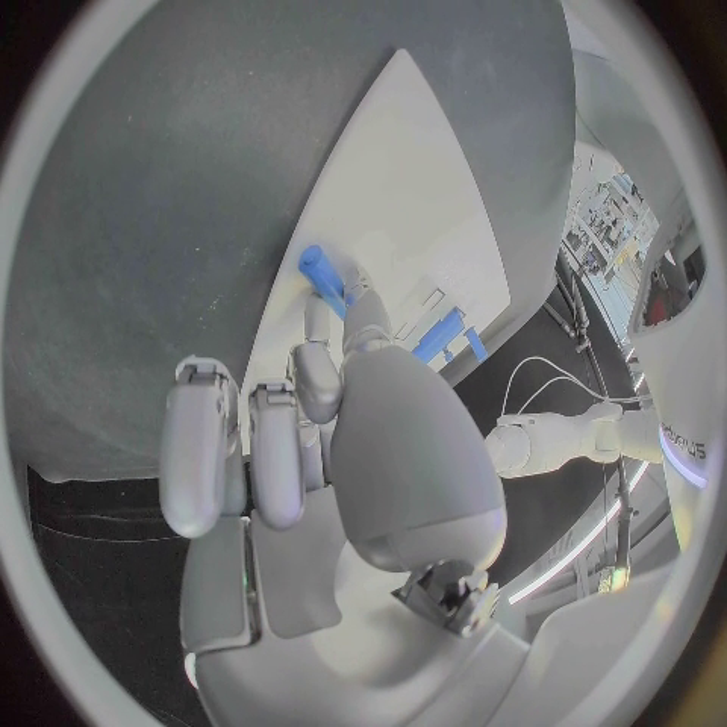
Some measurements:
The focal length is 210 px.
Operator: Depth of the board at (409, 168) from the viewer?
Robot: 87 millimetres
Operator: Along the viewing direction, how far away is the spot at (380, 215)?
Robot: 103 millimetres
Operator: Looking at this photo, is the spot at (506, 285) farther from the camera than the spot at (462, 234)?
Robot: yes
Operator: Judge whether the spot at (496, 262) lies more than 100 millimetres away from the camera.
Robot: yes
